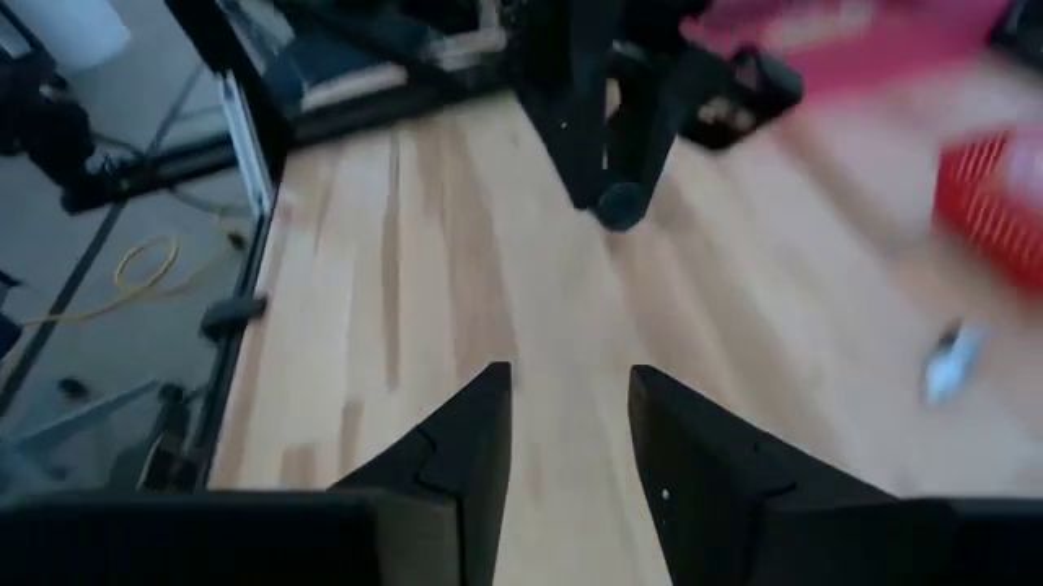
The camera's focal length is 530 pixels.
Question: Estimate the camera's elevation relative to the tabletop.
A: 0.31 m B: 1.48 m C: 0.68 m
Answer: A

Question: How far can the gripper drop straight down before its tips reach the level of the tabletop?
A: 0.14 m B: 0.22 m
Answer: B

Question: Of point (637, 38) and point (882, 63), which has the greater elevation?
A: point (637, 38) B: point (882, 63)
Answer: A

